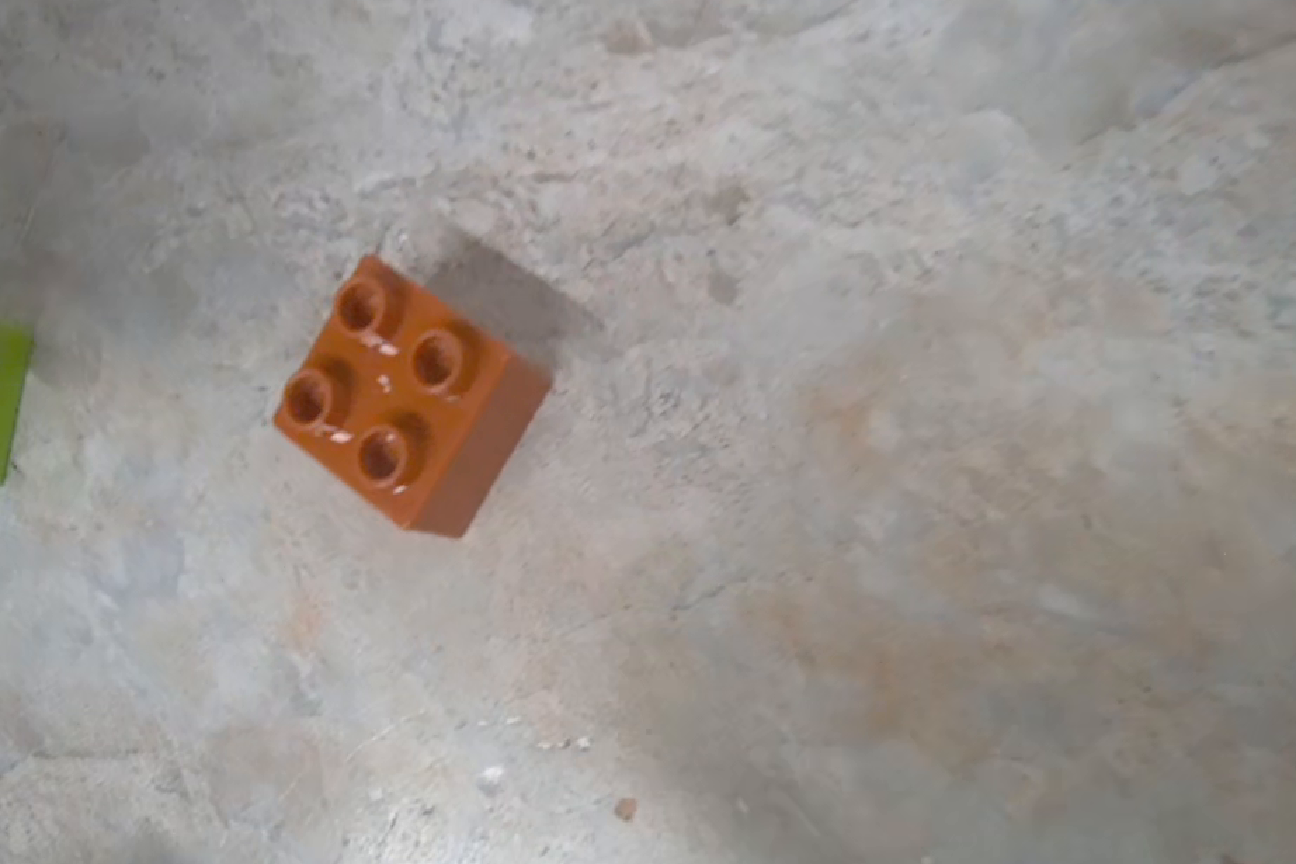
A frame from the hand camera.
Input: Could a parallel gripper set to 2 centimetres close around the red lego brick? Return JSON.
Output: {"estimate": false}
Input: What distance is the red lego brick from the camera at? I need it in cm. Return JSON.
Output: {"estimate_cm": 15.3}
